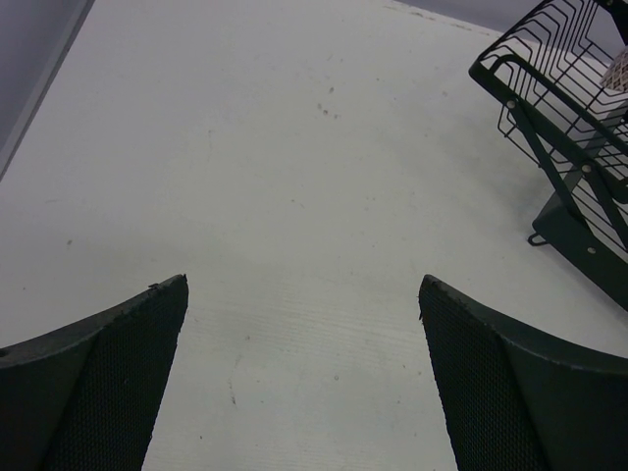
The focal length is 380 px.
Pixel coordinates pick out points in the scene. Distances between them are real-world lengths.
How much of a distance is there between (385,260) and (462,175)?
164 mm

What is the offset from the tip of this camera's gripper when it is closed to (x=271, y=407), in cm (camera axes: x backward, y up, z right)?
(-19.7, -12.9, -3.6)

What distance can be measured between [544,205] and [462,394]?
16.94 inches

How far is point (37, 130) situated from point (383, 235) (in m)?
0.384

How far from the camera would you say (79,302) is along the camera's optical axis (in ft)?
1.133

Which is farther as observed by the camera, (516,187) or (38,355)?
(516,187)

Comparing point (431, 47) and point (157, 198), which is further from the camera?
point (431, 47)

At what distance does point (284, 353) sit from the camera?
0.364 meters

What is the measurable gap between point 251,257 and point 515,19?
551 millimetres

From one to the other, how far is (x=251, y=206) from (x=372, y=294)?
15.9 cm

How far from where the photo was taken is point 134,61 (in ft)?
1.473

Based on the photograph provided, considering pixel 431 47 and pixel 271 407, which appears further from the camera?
pixel 431 47

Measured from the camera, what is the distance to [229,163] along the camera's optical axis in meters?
0.425

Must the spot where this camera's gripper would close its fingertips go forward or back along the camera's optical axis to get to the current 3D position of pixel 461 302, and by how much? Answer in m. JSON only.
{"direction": "back", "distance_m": 0.036}

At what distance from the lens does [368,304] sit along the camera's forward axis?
0.397 metres

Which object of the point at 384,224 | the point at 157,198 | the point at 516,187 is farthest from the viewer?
the point at 516,187

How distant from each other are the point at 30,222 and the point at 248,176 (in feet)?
0.702

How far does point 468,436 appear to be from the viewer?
103 millimetres

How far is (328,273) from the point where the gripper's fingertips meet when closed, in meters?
0.254

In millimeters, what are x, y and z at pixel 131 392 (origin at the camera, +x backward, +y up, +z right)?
(-106, -43, -53)

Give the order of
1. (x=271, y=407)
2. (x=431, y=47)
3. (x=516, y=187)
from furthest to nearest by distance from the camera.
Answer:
1. (x=431, y=47)
2. (x=516, y=187)
3. (x=271, y=407)

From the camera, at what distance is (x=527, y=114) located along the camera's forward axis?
1.223 feet

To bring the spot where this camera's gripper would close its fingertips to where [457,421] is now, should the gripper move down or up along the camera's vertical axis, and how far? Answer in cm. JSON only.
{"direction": "down", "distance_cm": 2.9}

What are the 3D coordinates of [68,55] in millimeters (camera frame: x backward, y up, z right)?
(-436, 211, -291)

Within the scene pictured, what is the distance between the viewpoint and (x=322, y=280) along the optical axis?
397 millimetres

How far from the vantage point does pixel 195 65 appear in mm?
464

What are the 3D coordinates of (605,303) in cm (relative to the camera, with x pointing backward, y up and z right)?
(-45.5, -7.8, 34.4)
